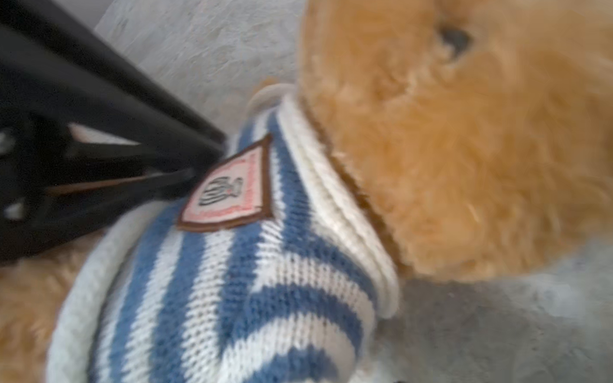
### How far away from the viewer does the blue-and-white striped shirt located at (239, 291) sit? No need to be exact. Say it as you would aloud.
three inches

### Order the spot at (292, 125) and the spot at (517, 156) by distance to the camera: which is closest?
the spot at (517, 156)

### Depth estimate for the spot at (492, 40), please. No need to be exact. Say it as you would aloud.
three inches

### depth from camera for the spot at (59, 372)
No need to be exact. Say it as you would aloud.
three inches

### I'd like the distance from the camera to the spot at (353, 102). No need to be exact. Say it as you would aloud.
three inches

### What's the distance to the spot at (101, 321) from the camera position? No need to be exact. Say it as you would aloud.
three inches

